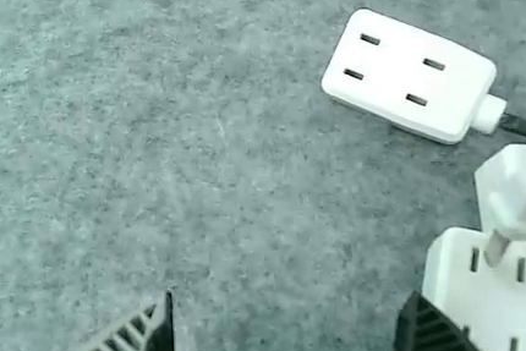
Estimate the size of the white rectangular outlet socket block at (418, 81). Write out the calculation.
Actual span ≈ 5.6 cm
Edge pixels: (337, 47), (500, 115)
Apparent span = √((500 − 337)² + (115 − 47)²) = 177 px
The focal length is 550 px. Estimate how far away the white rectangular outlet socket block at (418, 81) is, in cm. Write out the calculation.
Distance = focal length × actual span / apparent span = 550 × 5.6 / 177 = 17.4 cm
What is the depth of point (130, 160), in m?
0.195
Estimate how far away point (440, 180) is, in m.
0.187
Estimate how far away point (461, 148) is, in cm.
19.1
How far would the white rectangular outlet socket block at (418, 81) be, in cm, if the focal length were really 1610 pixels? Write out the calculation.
Distance = focal length × actual span / apparent span = 1610 × 5.6 / 177 = 50.9 cm
